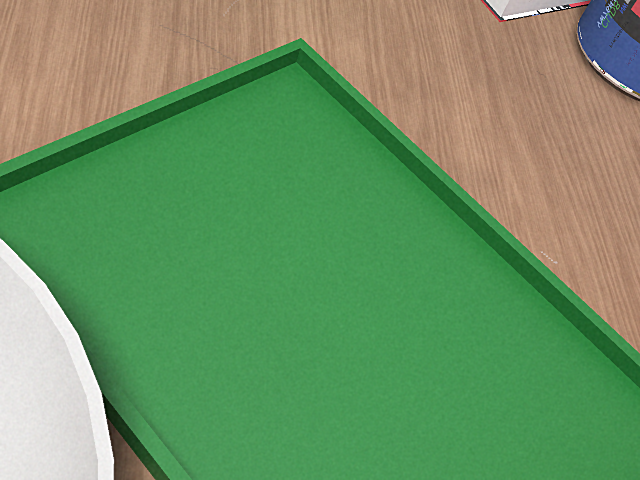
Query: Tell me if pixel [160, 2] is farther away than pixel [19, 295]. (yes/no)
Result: yes
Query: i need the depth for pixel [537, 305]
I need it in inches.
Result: 10.7
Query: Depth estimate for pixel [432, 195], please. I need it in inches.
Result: 11.4
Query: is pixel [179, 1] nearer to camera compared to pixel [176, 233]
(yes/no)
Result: no
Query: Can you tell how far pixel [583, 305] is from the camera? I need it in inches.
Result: 10.5
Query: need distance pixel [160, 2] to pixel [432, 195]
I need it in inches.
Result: 5.1
